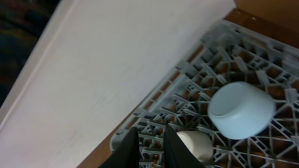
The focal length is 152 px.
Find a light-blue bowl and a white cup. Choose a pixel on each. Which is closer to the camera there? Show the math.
Light-blue bowl: pixel (240, 109), depth: about 27.4 cm
White cup: pixel (196, 145), depth: about 30.6 cm
Comparison: 27.4 < 30.6
Closer to the camera: light-blue bowl
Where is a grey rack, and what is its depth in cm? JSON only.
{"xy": [196, 88], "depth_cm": 44.0}
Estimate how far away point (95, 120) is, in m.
0.580
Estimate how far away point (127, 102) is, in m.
0.578
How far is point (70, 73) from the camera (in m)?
0.422
